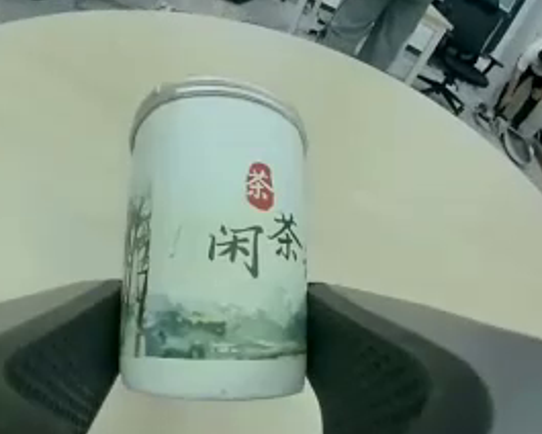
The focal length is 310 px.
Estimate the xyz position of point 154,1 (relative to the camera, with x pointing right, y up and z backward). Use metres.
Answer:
(-0.973, 1.834, -2.125)

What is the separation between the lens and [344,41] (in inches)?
54.34

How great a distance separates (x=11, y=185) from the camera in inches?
6.76

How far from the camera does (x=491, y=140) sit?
2.648m

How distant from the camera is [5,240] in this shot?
0.154 metres

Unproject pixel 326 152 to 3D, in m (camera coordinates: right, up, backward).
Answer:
(0.059, 0.066, -0.324)

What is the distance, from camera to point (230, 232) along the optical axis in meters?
0.084

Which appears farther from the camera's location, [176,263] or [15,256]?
[15,256]

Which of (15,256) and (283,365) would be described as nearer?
(283,365)

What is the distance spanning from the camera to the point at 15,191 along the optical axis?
0.562 feet

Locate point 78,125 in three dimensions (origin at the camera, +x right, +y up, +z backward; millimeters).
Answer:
(-161, 71, -222)

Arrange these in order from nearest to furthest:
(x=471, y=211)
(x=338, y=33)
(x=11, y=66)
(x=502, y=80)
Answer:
(x=11, y=66) → (x=471, y=211) → (x=338, y=33) → (x=502, y=80)

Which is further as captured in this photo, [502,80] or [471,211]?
[502,80]

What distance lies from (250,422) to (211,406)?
2.3 cm

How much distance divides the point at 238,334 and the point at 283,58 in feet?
1.442

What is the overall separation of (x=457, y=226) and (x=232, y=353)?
0.328 m

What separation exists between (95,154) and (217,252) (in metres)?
0.187

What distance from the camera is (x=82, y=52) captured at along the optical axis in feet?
0.889

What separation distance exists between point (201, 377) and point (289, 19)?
11.466 feet

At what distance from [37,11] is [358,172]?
8.188ft

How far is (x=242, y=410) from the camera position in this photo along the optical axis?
16.4 centimetres

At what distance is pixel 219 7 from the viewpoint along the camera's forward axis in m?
2.484

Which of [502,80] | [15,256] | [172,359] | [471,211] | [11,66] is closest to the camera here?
[172,359]
